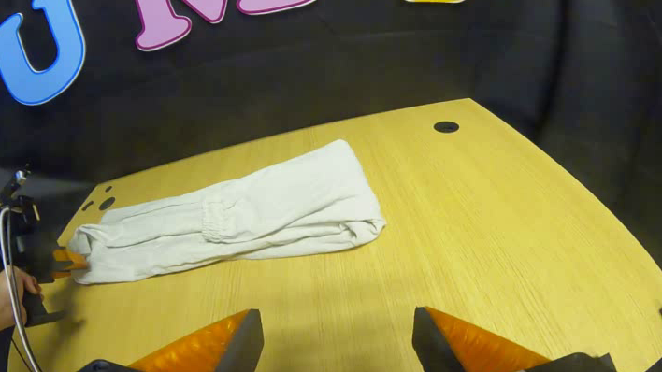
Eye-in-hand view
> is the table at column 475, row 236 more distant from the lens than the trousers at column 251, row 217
no
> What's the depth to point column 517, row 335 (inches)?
~9 inches
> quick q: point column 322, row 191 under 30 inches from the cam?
yes
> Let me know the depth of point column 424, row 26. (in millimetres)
~533 millimetres
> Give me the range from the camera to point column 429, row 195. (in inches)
~18 inches
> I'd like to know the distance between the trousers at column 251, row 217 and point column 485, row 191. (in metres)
~0.37 metres
